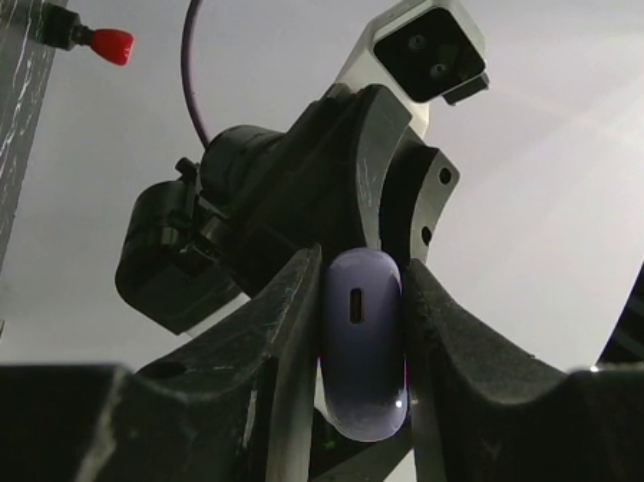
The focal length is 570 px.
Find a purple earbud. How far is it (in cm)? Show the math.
Pixel: (363, 363)
Edge pixels: (355, 250), (367, 440)
Size in pixels = sqrt((367 - 355)^2 + (440 - 250)^2) = 190 px
Actual size: about 4.7 cm
Depth = focal length * actual size / size in pixels = 570 * 4.7 / 190 = 14.1 cm
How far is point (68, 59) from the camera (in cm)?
65.2
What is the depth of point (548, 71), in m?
0.86
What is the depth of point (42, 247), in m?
0.69
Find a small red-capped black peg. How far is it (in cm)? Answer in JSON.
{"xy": [63, 29], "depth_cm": 54.2}
